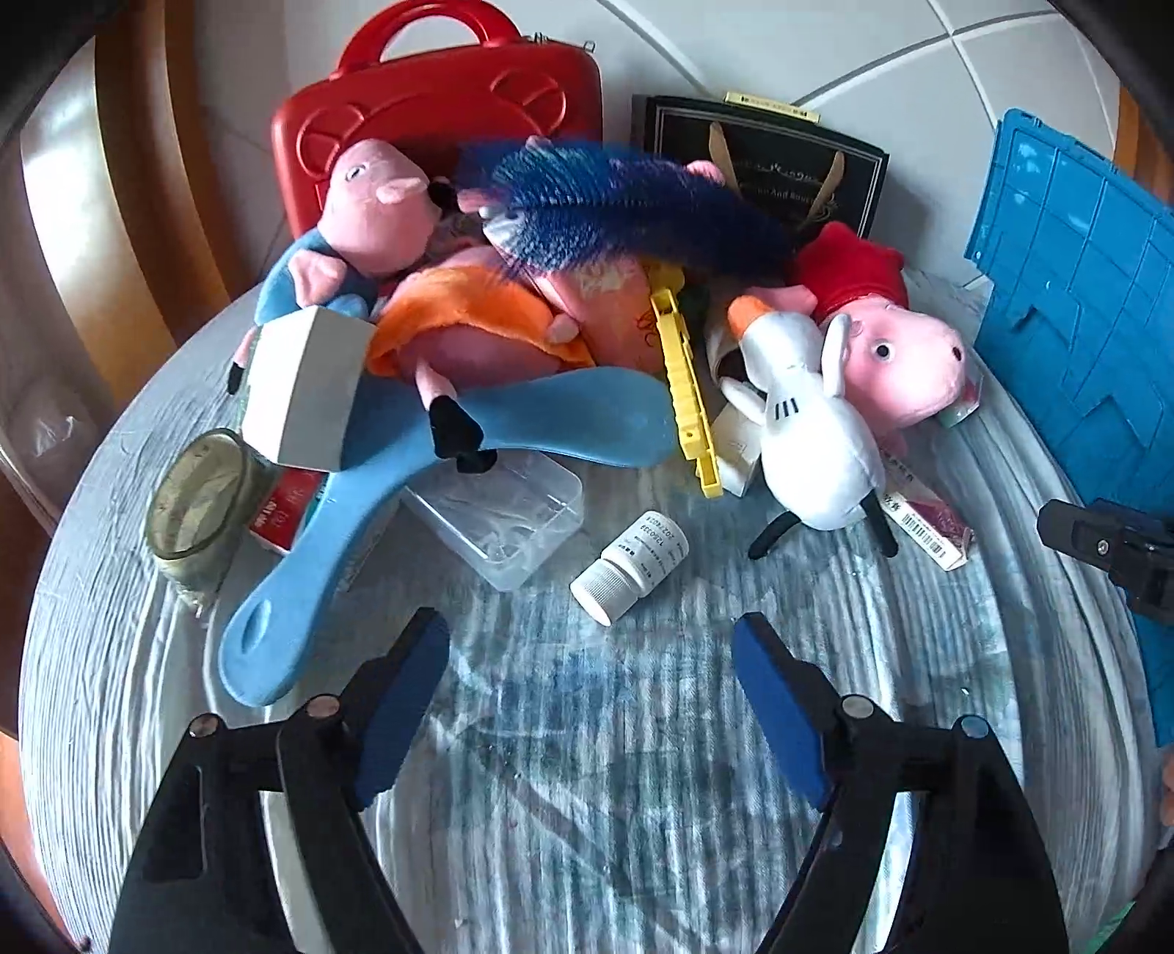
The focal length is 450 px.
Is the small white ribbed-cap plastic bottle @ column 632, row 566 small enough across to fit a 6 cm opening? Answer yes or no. yes
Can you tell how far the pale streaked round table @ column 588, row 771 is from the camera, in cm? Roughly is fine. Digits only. 15
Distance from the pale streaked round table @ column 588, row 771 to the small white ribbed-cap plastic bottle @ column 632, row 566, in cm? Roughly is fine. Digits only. 9
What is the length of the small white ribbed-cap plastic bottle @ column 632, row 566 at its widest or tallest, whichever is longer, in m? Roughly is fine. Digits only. 0.05
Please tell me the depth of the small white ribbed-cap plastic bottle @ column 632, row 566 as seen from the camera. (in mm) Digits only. 184
